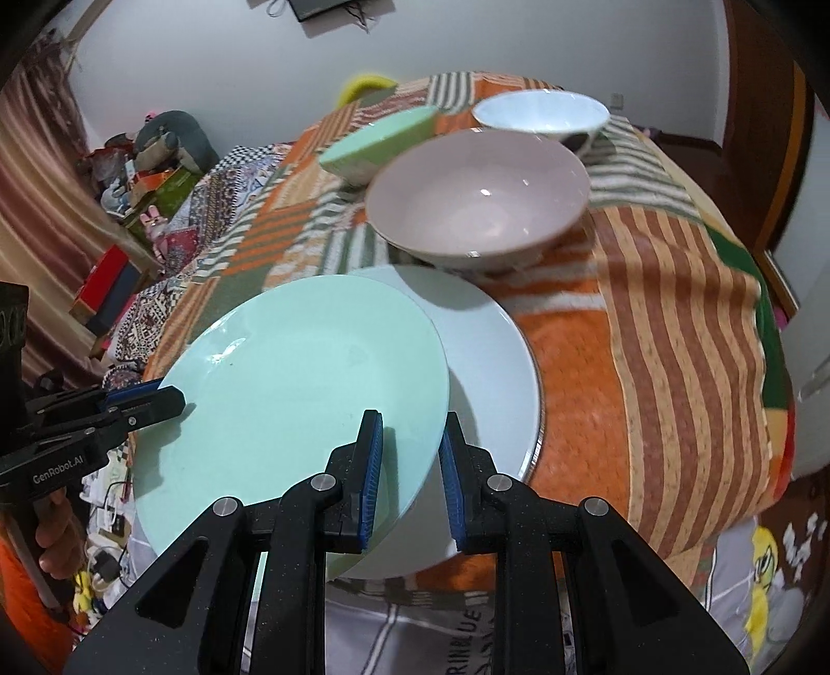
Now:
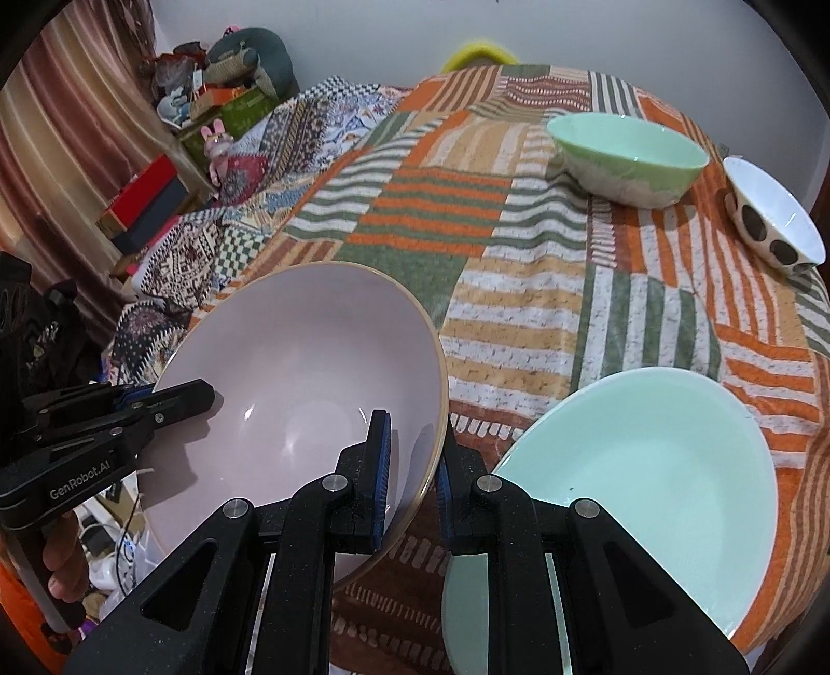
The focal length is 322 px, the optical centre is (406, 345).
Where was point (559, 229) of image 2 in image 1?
[324, 220]
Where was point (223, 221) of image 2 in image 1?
[168, 289]
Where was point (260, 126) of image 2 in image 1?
[186, 204]
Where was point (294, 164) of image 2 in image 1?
[218, 231]
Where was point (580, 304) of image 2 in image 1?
[318, 260]
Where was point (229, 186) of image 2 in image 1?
[171, 260]
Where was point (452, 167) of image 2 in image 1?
[285, 205]
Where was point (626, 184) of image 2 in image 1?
[361, 169]
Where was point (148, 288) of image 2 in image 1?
[121, 356]
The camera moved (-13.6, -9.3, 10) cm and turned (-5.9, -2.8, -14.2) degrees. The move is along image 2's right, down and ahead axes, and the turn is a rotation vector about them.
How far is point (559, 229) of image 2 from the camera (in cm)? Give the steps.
Same point in image 1: (324, 220)
Lens distortion: too large to triangulate
Depth ≈ 19.1 cm
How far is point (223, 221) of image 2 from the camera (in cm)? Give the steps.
Same point in image 1: (168, 289)
Lens distortion: too large to triangulate
Depth ≈ 53.8 cm
